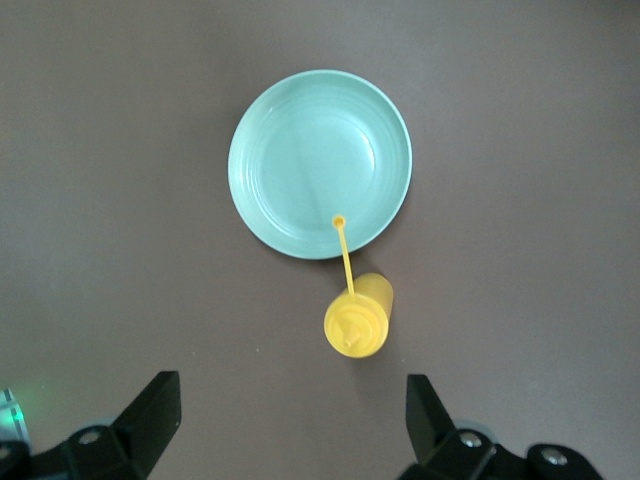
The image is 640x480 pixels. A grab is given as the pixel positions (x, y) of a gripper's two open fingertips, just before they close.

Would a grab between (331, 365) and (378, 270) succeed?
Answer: Yes

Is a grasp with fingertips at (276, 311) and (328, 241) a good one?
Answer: No

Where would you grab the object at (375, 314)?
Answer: [[330, 352], [370, 279]]

